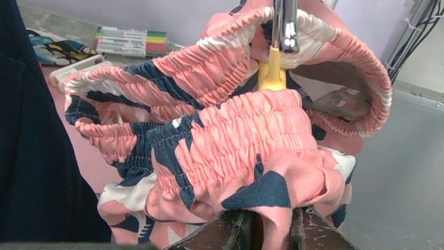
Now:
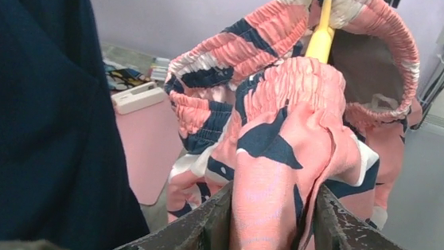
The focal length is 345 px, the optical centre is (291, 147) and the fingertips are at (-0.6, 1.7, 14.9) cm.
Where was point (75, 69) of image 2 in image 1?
out of view
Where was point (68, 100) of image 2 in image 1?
out of view
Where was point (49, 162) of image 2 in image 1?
out of view
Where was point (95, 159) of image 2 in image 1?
[33, 152]
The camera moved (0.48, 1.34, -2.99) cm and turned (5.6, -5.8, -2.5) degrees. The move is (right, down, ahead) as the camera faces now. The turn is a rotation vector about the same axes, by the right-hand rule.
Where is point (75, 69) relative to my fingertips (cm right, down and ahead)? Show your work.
In image 1: out of view, so can't triangulate
Estimated depth ≈ 25.4 cm
Right of the camera ≈ -16.1 cm
Down from the camera ≈ -5.8 cm
Offset = (right, down, depth) - fingertips = (-16.1, -5.8, 25.4) - (-0.6, 1.7, 14.9) = (-15.5, -7.5, 10.5) cm
Would closing now pinch that exact spot? no
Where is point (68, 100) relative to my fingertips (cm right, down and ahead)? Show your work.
In image 1: out of view, so can't triangulate
Estimated depth ≈ 26.6 cm
Right of the camera ≈ -17.4 cm
Down from the camera ≈ -3.7 cm
Offset = (right, down, depth) - fingertips = (-17.4, -3.7, 26.6) - (-0.6, 1.7, 14.9) = (-16.8, -5.4, 11.7) cm
Would closing now pinch that exact spot? no
